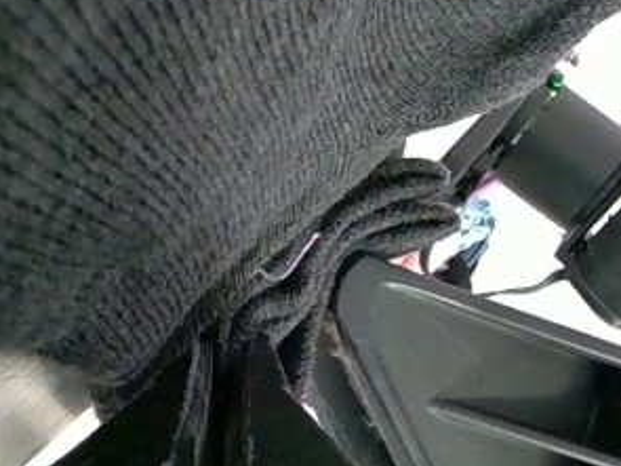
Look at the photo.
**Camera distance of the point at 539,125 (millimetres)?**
444 millimetres.

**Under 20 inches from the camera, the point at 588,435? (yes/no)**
Yes.

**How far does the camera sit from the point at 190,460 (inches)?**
Roughly 3.4 inches from the viewpoint.

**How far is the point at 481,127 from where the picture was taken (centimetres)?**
The depth is 41.6 centimetres.

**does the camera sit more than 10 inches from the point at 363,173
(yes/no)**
No.

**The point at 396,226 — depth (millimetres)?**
It's 172 millimetres away.

